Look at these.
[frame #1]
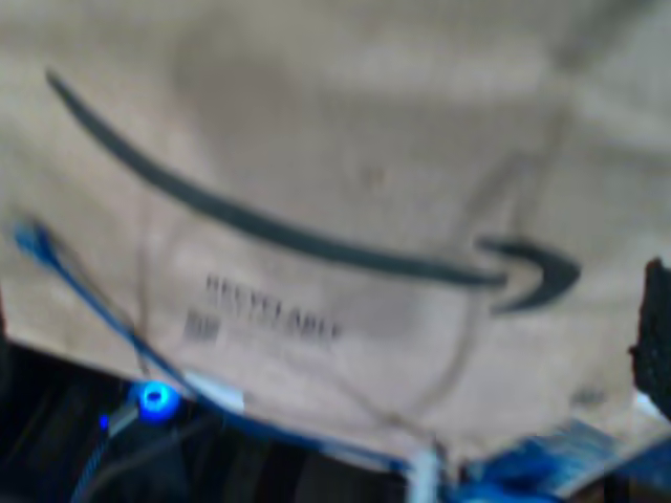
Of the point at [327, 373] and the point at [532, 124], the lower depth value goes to the point at [532, 124].
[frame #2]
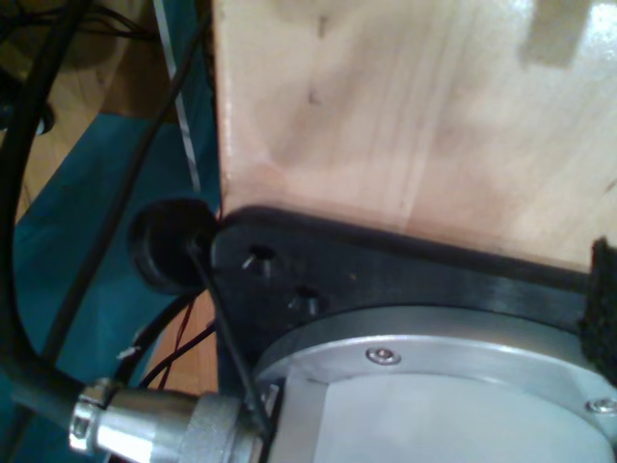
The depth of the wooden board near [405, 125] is 0.114 m.
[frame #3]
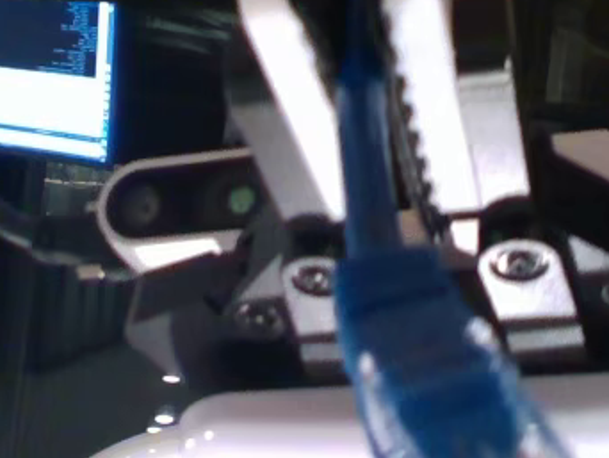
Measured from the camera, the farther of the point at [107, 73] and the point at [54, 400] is the point at [54, 400].
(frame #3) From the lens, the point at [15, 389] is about 2.669 m away.
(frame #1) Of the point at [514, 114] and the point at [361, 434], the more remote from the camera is the point at [361, 434].
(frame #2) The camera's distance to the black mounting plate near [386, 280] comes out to 0.140 m.
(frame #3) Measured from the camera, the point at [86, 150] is 2.104 m away.
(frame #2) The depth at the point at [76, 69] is 1.277 m.
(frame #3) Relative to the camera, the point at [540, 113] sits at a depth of 2.702 m.
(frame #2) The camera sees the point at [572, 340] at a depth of 0.138 m.
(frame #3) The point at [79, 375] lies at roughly 2.662 m from the camera.
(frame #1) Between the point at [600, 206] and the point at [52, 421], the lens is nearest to the point at [600, 206].
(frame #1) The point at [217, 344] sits 0.499 m from the camera.
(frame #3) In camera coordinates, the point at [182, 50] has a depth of 2.658 m.
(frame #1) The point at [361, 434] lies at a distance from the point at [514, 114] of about 0.351 m.
